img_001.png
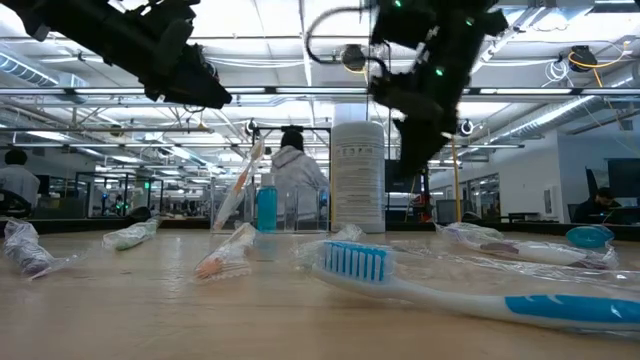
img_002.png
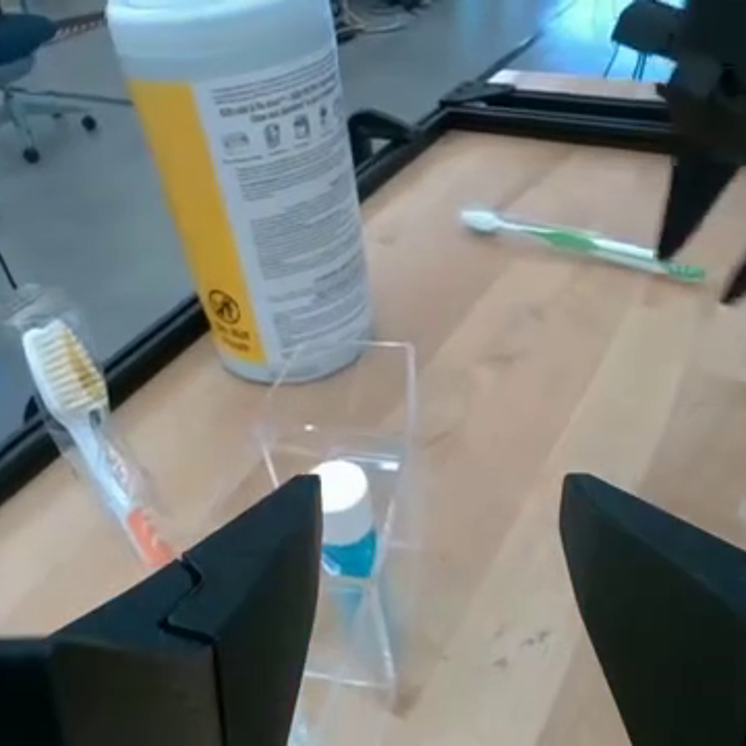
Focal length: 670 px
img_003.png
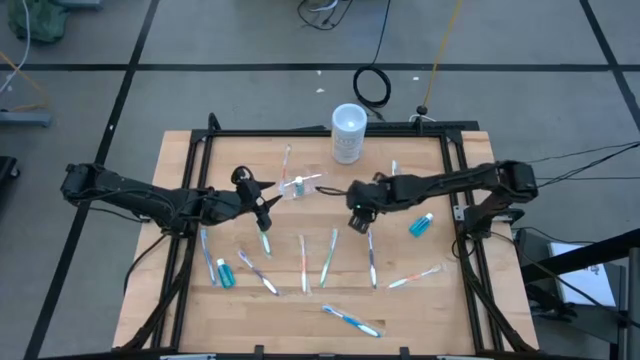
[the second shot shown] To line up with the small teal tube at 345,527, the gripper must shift left.
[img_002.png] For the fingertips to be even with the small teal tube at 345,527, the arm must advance 3.9 inches.
